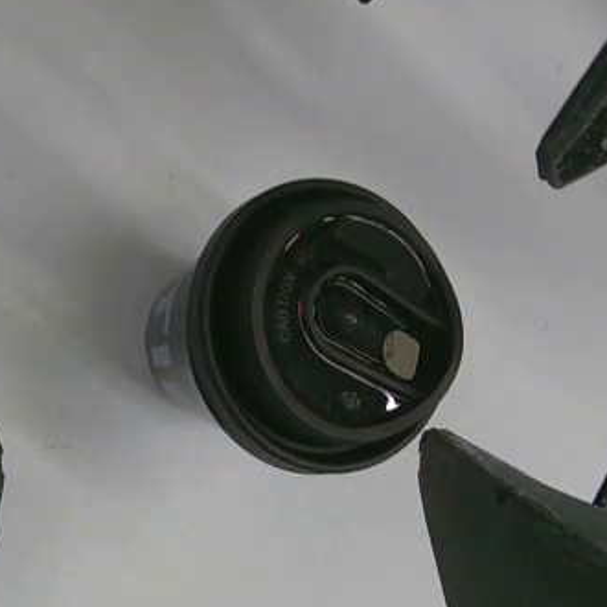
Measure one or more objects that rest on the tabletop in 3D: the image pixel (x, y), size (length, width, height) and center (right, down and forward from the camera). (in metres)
- coffee cup with black lid: [319, 328]; [0.081, 0.079, 0.112]; [-0.017, 0.011, 0.252] m

